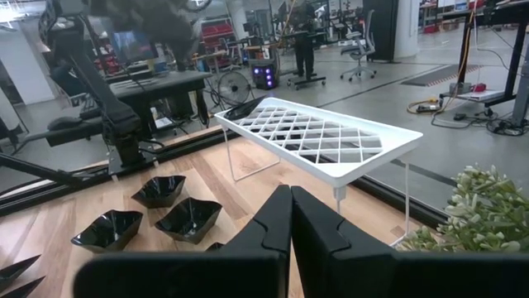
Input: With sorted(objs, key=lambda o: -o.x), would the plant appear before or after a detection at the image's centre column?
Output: Before.
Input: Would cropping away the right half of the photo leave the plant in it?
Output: No.
